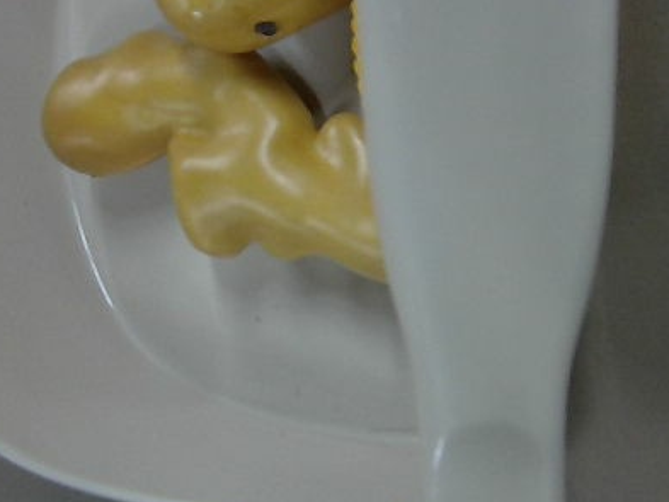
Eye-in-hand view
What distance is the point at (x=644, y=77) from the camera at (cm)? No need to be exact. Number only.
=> 17
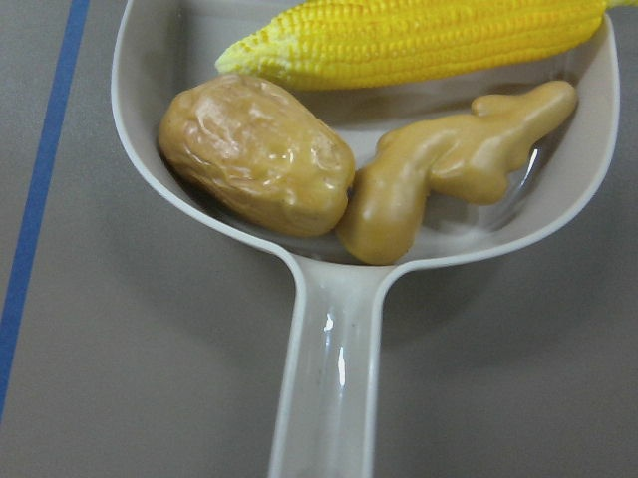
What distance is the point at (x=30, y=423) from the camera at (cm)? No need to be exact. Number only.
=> 21
